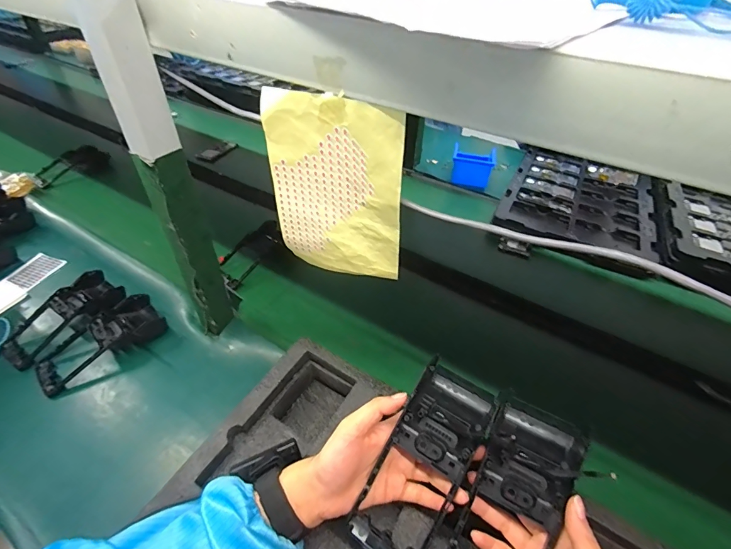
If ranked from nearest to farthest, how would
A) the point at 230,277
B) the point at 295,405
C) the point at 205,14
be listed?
the point at 205,14 < the point at 295,405 < the point at 230,277

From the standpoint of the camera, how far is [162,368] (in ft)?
1.89

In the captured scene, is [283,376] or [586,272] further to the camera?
[586,272]

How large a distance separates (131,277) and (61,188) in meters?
0.50

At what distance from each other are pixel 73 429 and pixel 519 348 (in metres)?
0.68

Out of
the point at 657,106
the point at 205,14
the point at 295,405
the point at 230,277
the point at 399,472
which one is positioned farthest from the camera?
the point at 230,277

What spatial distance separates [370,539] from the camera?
0.34 meters

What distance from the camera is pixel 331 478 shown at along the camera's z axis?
33.2cm

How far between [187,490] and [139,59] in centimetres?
43.3

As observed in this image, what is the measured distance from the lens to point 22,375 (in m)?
0.57

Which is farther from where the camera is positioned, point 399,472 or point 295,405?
point 295,405

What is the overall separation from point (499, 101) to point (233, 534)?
1.246ft

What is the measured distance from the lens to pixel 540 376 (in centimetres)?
61.2

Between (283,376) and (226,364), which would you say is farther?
(226,364)

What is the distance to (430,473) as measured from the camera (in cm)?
36.3

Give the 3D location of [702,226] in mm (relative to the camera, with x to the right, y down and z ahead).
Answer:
(720, -103, 813)

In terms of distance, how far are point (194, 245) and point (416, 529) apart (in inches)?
16.46

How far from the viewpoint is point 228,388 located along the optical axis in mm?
565

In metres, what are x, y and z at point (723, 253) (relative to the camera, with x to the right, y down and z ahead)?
(0.701, -0.041, 0.745)

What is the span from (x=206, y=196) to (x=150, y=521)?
0.71 metres

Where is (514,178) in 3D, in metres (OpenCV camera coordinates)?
(0.394, -0.253, 1.003)

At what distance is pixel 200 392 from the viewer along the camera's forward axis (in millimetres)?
556

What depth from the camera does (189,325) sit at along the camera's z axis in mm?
639
